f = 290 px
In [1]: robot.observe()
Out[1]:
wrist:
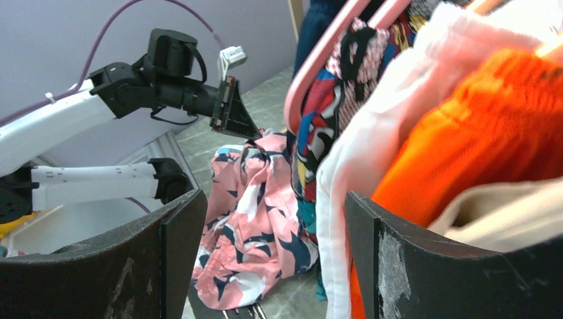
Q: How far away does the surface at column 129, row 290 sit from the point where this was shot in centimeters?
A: 7.6 cm.
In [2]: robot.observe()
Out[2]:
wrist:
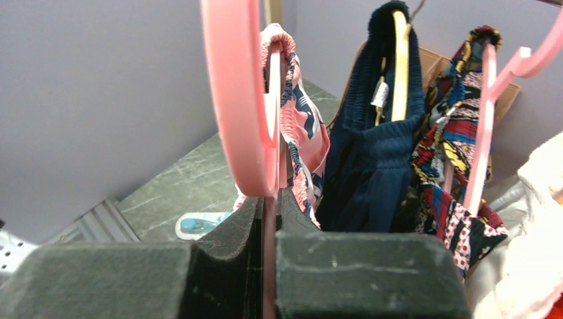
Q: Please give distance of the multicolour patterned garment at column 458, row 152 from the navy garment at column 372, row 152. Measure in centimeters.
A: 13.1 cm.
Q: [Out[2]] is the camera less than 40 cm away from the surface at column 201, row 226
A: Nope.
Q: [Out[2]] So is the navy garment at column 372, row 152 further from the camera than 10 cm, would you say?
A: Yep.
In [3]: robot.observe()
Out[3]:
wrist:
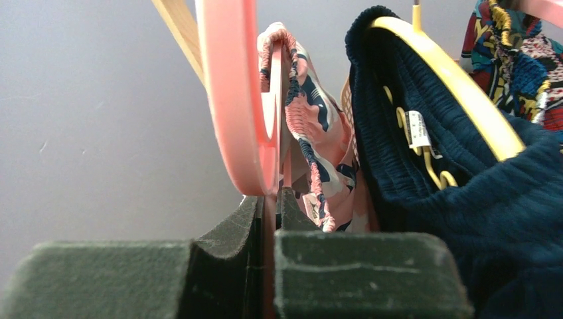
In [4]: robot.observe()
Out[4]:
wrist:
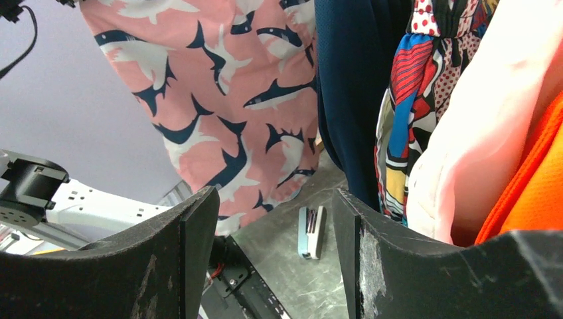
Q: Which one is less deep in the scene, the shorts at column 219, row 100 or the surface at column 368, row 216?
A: The surface at column 368, row 216.
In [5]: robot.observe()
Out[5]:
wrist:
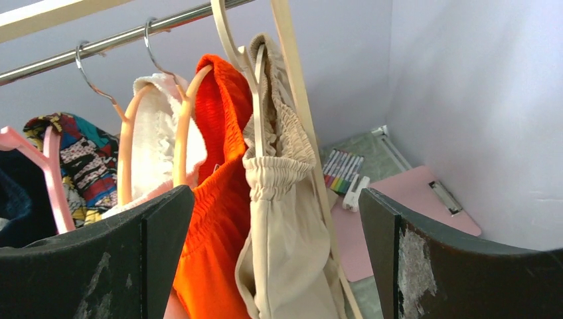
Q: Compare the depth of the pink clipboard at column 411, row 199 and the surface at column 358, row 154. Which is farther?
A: The surface at column 358, row 154.
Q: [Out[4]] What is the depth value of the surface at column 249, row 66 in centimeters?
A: 39.6 cm.
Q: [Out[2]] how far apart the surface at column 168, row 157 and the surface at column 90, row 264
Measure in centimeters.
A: 83.4 cm.
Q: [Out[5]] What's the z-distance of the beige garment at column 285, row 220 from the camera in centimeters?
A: 27.0 cm.
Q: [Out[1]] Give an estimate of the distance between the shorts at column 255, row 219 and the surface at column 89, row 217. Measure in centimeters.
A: 52.9 cm.
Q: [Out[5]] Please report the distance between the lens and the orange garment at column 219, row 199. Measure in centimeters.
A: 27.8 cm.
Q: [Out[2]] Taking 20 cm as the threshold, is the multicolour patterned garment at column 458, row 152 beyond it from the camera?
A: Yep.
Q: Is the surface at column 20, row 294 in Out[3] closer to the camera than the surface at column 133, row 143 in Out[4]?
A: Yep.
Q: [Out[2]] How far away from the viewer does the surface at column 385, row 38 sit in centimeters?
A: 39.0 cm.
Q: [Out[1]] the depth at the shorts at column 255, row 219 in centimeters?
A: 52.0 cm.
